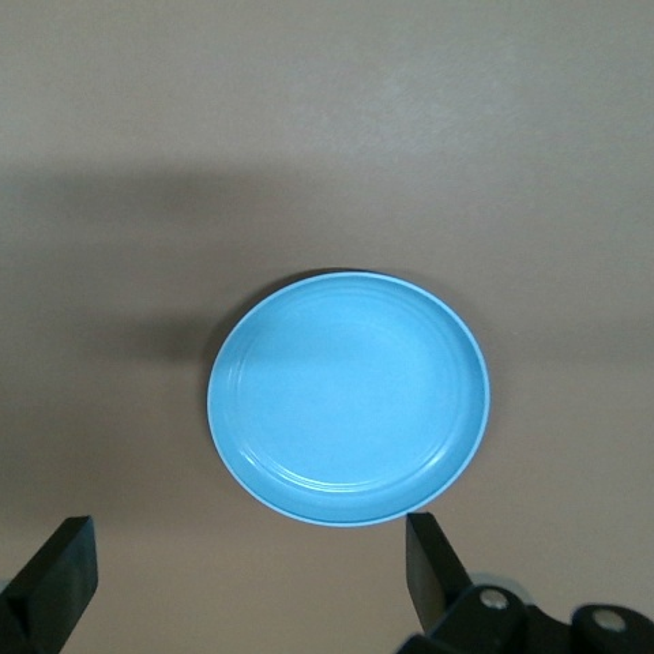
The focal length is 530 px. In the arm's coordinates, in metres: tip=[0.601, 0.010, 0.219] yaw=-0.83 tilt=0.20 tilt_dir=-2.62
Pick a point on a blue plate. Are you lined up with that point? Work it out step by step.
Blue plate: at (348, 388)
Going straight down, the gripper lands at: (280, 322)
Offset right in the picture ≈ 0.048 m
Offset up in the picture ≈ -0.051 m
Picture right, in the arm's axes = (cos(yaw), sin(yaw)) = (cos(-0.83), sin(-0.83)) = (0.675, -0.738)
Picture up, in the arm's axes = (-sin(yaw), cos(yaw)) = (0.738, 0.675)
Move = offset right · picture right + offset up · picture up = 0.048 · (0.675, -0.738) + (-0.051) · (0.738, 0.675) = (-0.005, -0.070) m
New position = tip + move = (0.601, 0.010) + (-0.005, -0.070) = (0.596, -0.060) m
Length of the move = √((-0.005)² + (-0.070)²) = 0.070 m
Lined up (within 0.02 m)? 0.070 ≥ 0.02, so no
